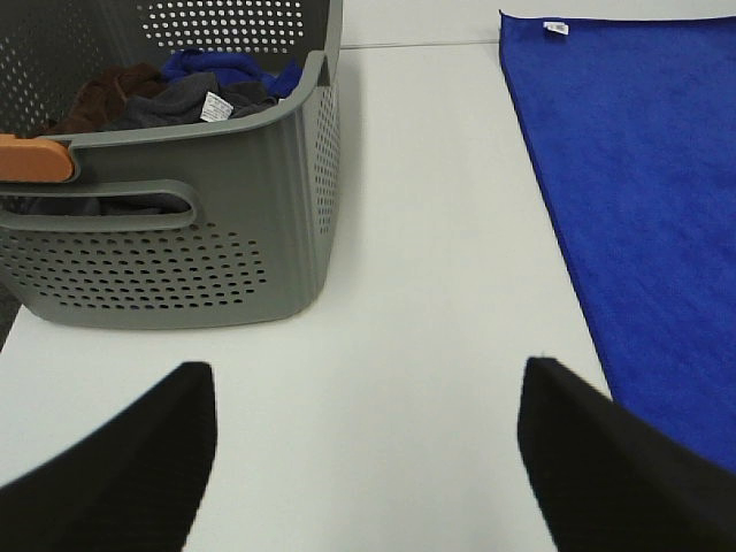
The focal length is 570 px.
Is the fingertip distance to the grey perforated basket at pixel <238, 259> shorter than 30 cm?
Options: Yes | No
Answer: Yes
